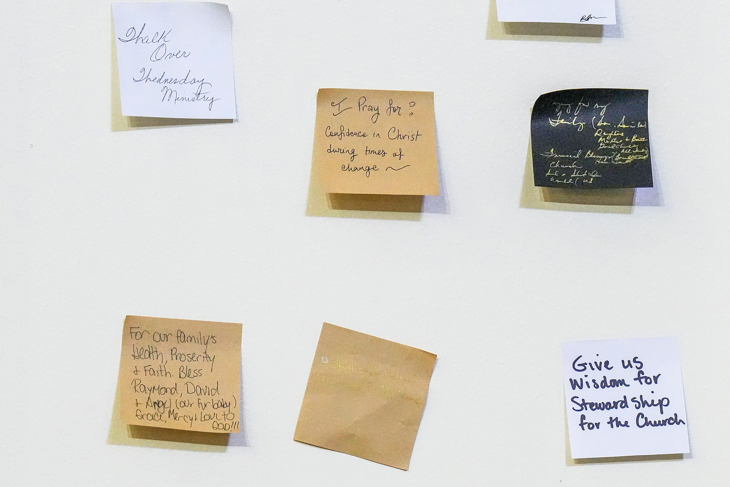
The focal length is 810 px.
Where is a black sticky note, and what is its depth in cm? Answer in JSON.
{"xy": [591, 138], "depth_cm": 50.5}
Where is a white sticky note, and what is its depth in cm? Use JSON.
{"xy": [624, 397], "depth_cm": 52.0}
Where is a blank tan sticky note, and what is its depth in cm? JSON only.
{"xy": [364, 396], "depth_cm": 51.4}
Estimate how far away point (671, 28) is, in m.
0.508
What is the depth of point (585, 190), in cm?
51.2
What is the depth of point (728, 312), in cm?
52.0
